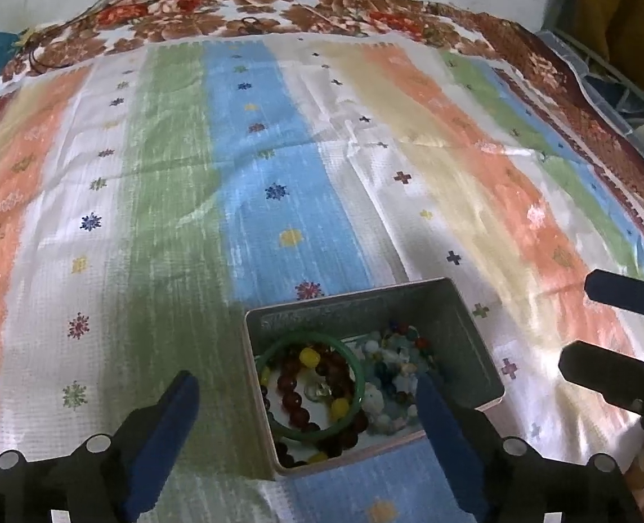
Question: Need to know if the spot at pixel 402,217 is further from the camera than the spot at pixel 374,25. Return JSON.
Answer: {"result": false}

Question: Locate the metal tin and estimate the distance from the camera (centimetres). Return JSON.
Answer: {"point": [469, 333], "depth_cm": 20.4}

Question: Camera distance of the spot at pixel 211,30, in centimetres? Return JSON.
Answer: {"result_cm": 59.0}

